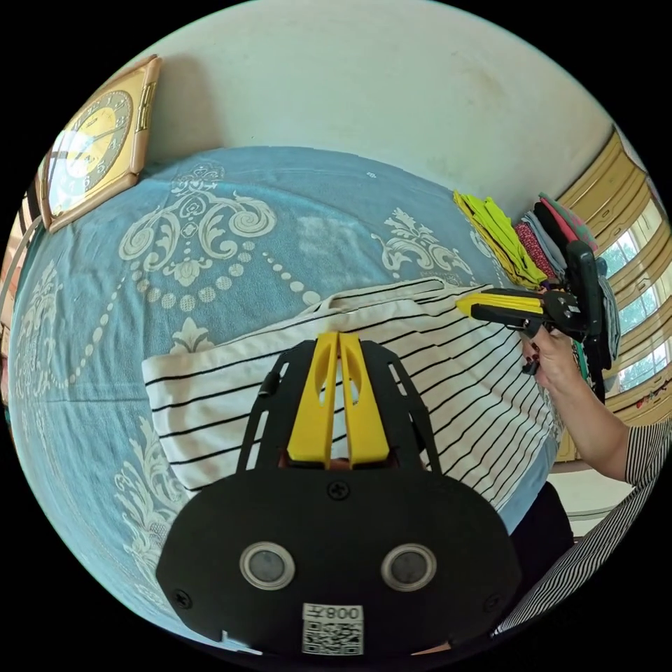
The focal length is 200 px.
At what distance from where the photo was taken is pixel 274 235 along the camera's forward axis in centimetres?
36.9

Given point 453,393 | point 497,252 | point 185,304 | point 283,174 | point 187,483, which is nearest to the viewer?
point 187,483

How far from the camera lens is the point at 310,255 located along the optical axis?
37.6 cm

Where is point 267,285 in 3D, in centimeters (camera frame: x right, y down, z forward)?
(-12.2, -9.8, 32.6)

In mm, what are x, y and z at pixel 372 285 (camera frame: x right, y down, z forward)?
(72, -114, 395)

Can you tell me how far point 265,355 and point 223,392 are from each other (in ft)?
0.255

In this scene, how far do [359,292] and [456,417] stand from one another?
0.310m

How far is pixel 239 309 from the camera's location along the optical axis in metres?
0.297

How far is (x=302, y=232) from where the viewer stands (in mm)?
392

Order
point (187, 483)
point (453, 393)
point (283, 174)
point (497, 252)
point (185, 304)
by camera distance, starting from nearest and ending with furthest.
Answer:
1. point (187, 483)
2. point (185, 304)
3. point (453, 393)
4. point (283, 174)
5. point (497, 252)

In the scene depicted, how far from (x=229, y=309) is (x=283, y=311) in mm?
91

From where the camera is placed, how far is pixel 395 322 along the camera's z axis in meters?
0.351

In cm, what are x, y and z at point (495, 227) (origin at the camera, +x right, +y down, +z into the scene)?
(85.8, -61.3, 74.3)

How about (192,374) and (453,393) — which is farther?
(453,393)

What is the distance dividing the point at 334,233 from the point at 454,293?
342mm

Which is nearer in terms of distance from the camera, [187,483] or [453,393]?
[187,483]

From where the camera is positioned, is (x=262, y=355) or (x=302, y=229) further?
(x=302, y=229)

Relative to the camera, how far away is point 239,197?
0.380 m

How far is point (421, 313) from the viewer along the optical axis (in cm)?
38.7

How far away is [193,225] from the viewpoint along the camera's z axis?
1.040 ft

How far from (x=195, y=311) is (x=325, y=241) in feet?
0.975

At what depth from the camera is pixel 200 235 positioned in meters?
0.316

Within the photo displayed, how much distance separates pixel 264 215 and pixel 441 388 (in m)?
0.523
